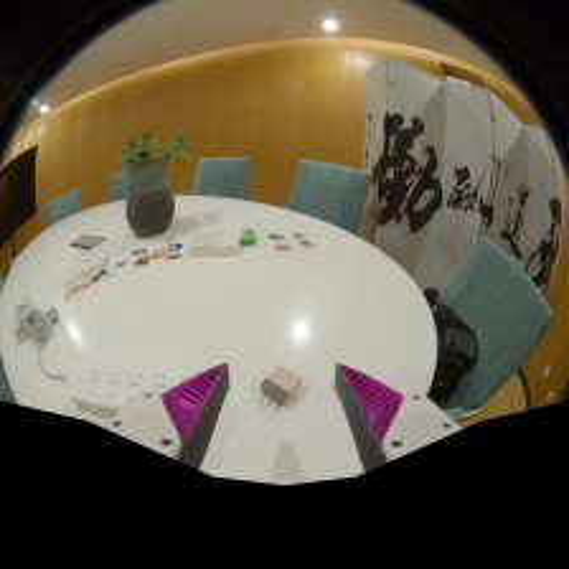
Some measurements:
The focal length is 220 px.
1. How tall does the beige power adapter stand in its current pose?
0.032 meters
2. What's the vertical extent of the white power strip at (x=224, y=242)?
0.030 meters
